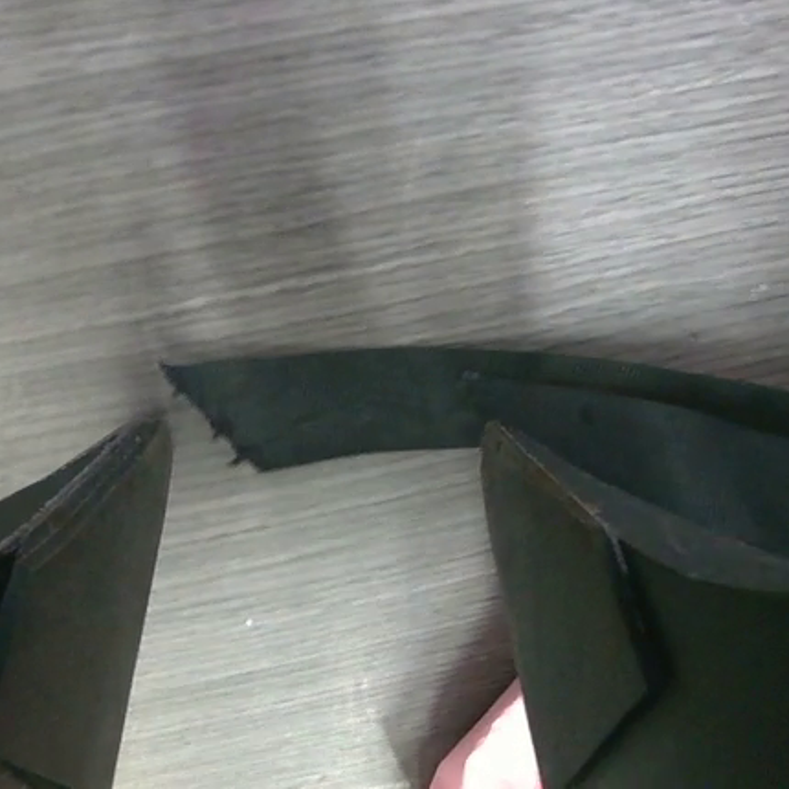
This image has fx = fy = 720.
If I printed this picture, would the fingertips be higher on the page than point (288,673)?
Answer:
yes
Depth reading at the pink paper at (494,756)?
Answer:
0.167 meters
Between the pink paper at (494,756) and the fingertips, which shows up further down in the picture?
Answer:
the pink paper at (494,756)
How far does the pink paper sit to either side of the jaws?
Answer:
0.039 meters right
